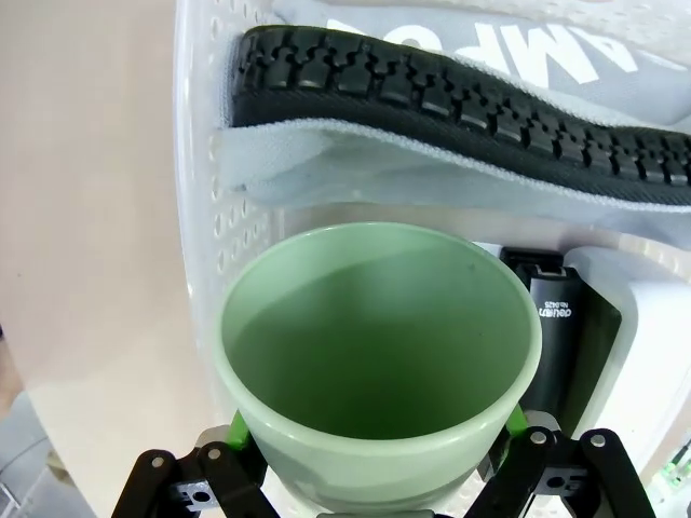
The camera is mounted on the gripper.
From the lens, pixel (123, 401) is about 0.23m away.
From the lens, pixel (617, 140) is about 0.07m away.
From the lens, pixel (292, 75) is about 0.08m away.
From the lens, pixel (348, 407) is about 0.17m away.
From the lens, pixel (123, 123) is about 0.16m away.
